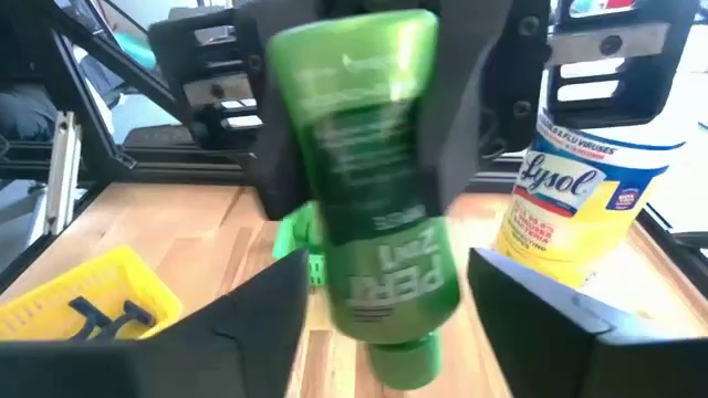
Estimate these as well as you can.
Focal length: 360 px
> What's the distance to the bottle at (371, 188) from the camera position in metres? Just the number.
0.088
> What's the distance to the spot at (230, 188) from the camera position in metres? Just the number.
0.500
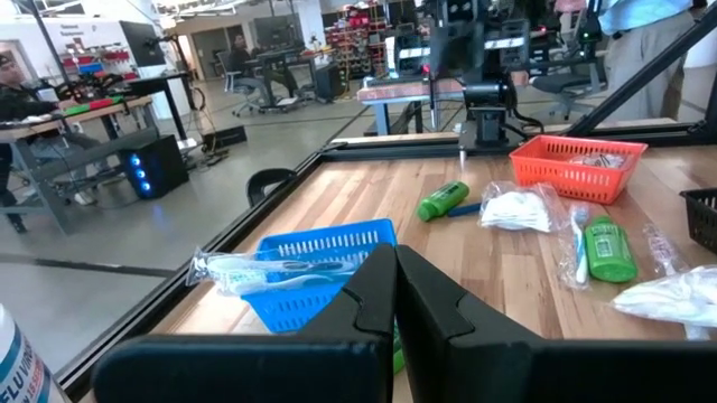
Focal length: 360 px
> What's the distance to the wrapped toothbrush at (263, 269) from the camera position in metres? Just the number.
0.354
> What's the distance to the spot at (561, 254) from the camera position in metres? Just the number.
0.410
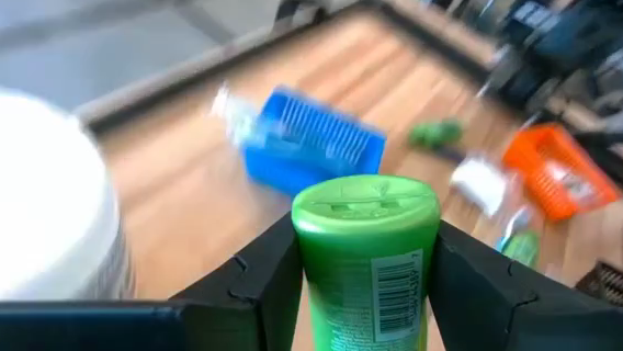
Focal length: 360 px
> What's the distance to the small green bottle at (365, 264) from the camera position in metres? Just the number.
0.083
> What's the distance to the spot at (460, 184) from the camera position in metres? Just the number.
0.513
